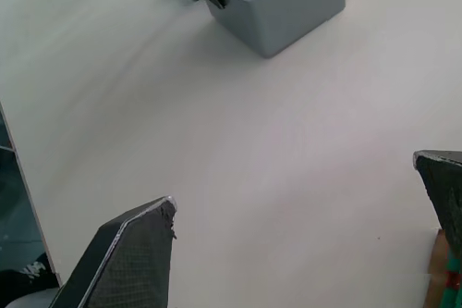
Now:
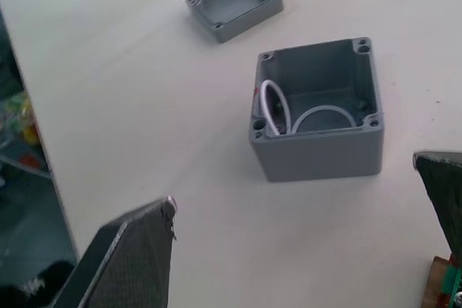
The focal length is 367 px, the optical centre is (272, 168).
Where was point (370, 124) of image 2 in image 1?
moved
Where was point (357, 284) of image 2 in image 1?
[353, 264]
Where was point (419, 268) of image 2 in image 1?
[423, 243]
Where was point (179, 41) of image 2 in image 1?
[150, 1]
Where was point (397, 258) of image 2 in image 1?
[399, 232]
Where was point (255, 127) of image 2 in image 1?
moved
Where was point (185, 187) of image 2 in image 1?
[159, 164]
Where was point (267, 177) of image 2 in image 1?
moved
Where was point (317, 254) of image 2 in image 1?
[308, 232]
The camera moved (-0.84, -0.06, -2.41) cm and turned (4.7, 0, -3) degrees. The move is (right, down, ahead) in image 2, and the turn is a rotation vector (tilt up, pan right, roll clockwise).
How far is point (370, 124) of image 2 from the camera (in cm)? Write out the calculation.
Same point in image 1: it moved, so can't triangulate
Depth ≈ 18.8 cm
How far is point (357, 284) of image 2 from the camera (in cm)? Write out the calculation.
Same point in image 1: (353, 264)
Lens distortion: small
Without the rotation = (353, 264) rotated by (-4.7, 0, 3) degrees = (349, 301)
Shift in y = 301 - 284 = 17 px
Pixels from centre = 301 - 168 = 133 px
Depth = (focal length × move down - pixels from centre × move ahead) / shift = (367 × (-0.06) - 133 × (-2.41)) / 17 = (-22.02 - (-320.53)) / 17 = 298.51 / 17 = 17.6 cm
